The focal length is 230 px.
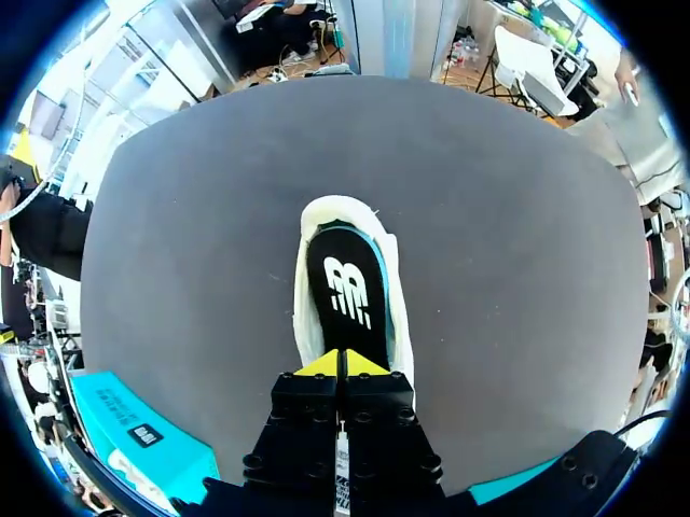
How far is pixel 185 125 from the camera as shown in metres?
0.329

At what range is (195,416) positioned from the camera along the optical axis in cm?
24.2

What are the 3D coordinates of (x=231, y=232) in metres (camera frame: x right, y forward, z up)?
(-0.146, 0.272, 0.042)

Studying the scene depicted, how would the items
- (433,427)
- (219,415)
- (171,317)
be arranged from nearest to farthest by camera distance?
(433,427) < (219,415) < (171,317)

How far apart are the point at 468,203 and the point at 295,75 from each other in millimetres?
1724

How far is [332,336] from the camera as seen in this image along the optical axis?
0.164 m

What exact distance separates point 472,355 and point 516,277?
11.0 centimetres

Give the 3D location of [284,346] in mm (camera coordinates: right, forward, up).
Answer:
(-67, 243, -94)

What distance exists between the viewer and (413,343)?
226 mm

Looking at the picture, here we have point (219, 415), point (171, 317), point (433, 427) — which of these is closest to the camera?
point (433, 427)

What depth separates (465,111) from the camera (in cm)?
25.8

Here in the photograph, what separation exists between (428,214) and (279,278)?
0.609 ft

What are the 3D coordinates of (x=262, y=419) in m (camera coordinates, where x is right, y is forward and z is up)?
(-0.104, 0.232, -0.202)

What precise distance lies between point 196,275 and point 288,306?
14.7cm

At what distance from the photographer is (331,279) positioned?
0.159 metres

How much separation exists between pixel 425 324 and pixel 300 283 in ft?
0.477

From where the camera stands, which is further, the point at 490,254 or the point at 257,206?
the point at 257,206

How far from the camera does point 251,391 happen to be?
23.9 centimetres

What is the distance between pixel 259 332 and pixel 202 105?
480 mm

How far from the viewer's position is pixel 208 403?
24.3cm

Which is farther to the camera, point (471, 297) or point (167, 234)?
point (167, 234)

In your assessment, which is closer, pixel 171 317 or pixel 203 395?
pixel 203 395

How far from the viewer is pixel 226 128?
0.999ft
